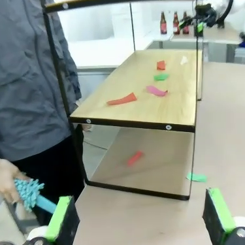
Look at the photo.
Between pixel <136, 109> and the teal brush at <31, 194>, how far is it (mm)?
403 mm
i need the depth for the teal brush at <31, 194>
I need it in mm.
589 mm
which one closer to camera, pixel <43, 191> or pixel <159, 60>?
pixel <159, 60>
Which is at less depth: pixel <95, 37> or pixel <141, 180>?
pixel <141, 180>
